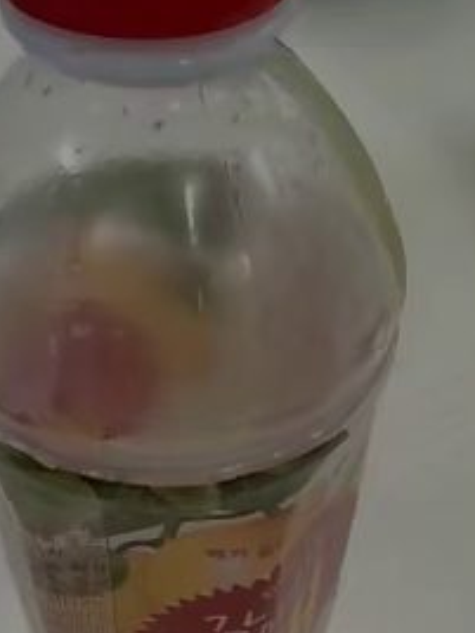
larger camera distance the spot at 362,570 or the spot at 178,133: the spot at 362,570
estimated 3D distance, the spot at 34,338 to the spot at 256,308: 2.6 centimeters
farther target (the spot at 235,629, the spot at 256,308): the spot at 235,629
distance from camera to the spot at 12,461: 11.8 centimeters
